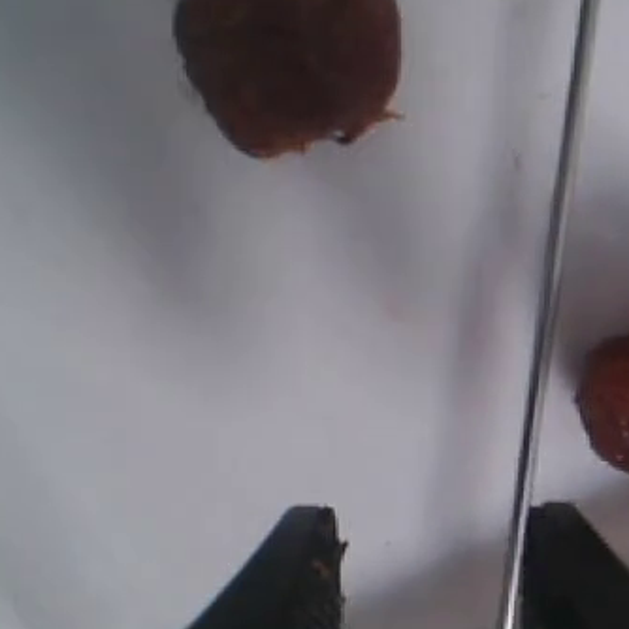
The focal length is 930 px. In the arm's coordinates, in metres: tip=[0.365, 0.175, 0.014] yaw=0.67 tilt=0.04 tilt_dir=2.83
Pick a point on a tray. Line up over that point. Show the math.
Tray: at (129, 338)
Spot straight below the gripper: (435, 473)
Offset right in the image ≈ -0.046 m
Offset up in the image ≈ 0.020 m
Image right, in the arm's axes = (cos(yaw), sin(yaw)) = (cos(0.67), sin(0.67)) = (0.784, 0.621)
Image up, in the arm's axes = (-sin(yaw), cos(yaw)) = (-0.621, 0.784)
Move = offset right × image right + offset up × image up = -0.046 × (0.784, 0.621) + 0.020 × (-0.621, 0.784) = (-0.048, -0.013) m
Target = tip + move = (0.365, 0.175) + (-0.048, -0.013) = (0.317, 0.162) m
Length of the move = √((-0.048)² + (-0.013)²) = 0.050 m
Lined up before the move (within 0.02 m)? 0.050 ≥ 0.02, so no
